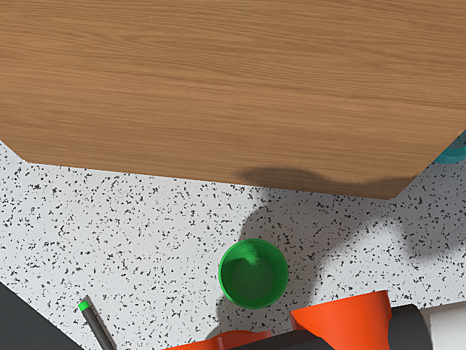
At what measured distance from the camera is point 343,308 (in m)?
0.886

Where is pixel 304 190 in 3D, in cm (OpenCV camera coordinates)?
(9.5, 2.1, 126.3)

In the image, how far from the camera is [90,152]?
1.161 metres

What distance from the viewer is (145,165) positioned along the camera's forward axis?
1.204 metres

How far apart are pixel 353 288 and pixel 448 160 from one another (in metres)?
0.209

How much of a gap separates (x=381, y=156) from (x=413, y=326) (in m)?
0.195

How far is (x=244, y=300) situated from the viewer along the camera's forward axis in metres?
1.209

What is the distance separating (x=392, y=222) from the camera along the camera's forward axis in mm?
1261

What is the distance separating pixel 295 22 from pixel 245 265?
1.660 feet

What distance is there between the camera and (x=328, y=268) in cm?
125.1

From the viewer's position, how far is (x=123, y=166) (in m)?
1.230

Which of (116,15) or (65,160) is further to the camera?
(65,160)

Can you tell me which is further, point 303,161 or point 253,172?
point 253,172

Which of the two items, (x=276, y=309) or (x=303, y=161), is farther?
(x=276, y=309)

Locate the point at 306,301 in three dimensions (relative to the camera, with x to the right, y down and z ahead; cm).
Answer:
(9.6, 16.5, 124.3)

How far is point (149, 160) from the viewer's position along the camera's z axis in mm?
1166

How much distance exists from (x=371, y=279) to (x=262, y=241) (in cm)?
17.0
